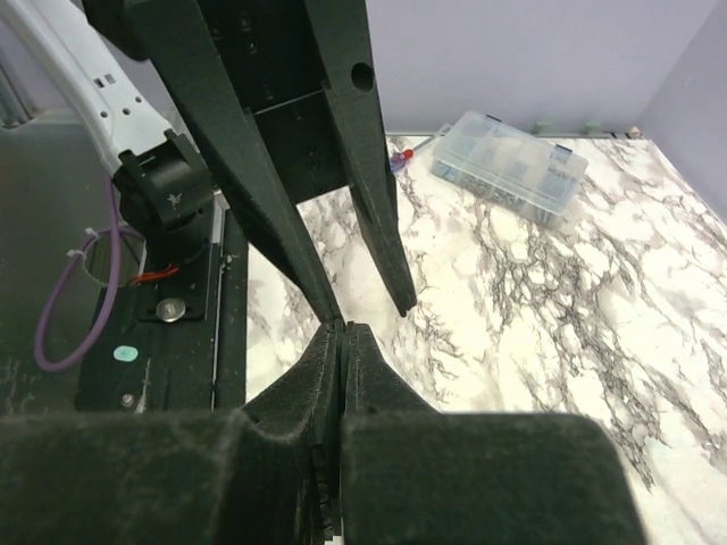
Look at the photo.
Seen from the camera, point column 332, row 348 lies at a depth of 11.4 cm.
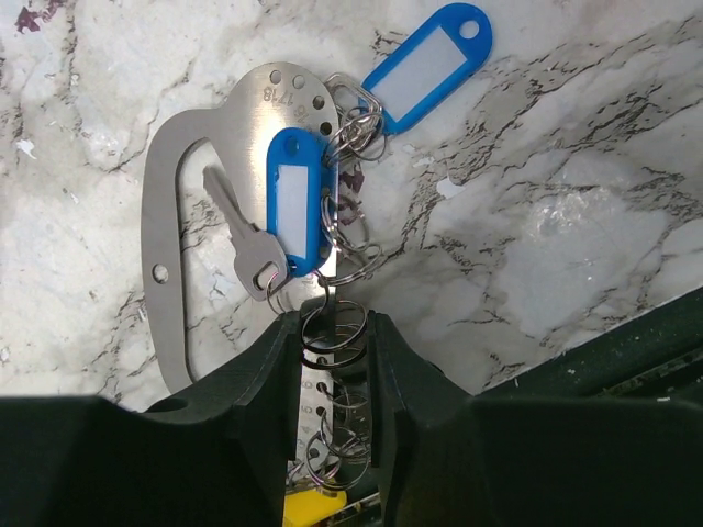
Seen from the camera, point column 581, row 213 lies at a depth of 14.4 cm.
